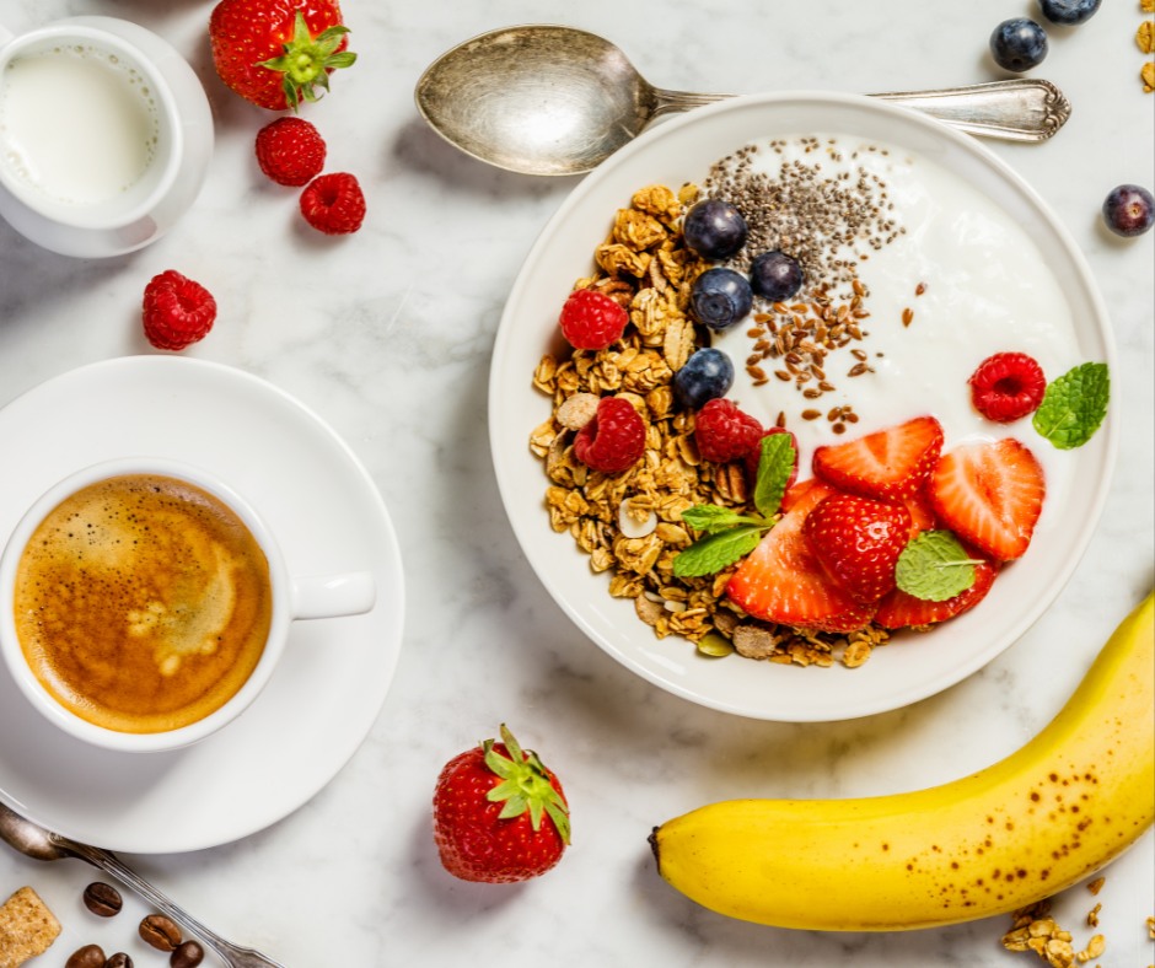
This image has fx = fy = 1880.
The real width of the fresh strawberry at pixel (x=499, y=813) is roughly 4.1 cm.
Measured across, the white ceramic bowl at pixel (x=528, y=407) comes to 19.4 cm.
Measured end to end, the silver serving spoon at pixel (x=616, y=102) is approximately 21.0 cm.
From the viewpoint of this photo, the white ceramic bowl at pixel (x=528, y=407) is 58.5 cm away.
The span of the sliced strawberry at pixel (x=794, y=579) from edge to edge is 3.5 cm.
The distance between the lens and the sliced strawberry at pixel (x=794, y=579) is 57.9 cm.
